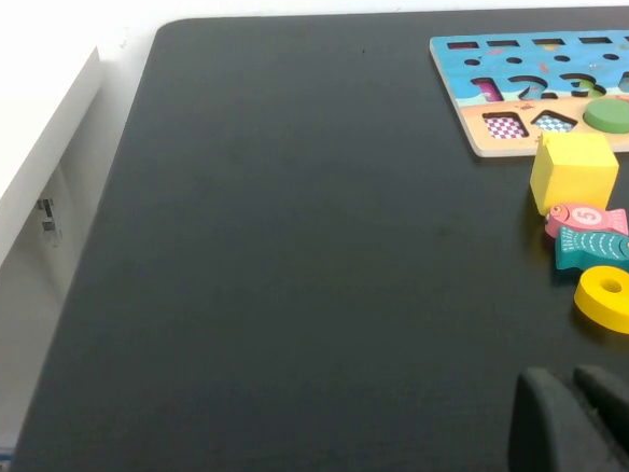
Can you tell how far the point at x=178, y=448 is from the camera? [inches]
10.7 inches.
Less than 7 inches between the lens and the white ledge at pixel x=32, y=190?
No.
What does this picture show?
A dark tabletop with a colourful puzzle board and a few toy pieces along its right side, with part of a dark gripper at the bottom right corner.
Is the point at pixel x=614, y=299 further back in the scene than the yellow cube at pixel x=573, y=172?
No.
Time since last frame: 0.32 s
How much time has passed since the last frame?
0.32 s
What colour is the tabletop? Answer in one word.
Black
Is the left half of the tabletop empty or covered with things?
It is empty
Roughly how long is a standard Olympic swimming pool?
50 metres
